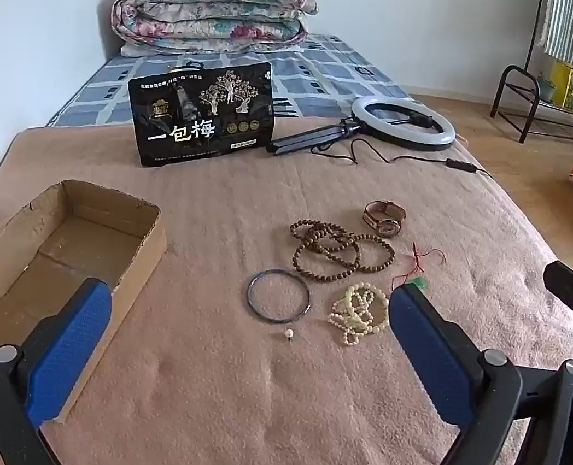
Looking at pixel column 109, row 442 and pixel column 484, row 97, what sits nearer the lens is pixel column 109, row 442.
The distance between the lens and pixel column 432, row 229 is forty-seven centimetres.
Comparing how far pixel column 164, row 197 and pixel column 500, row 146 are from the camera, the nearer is pixel column 164, row 197.
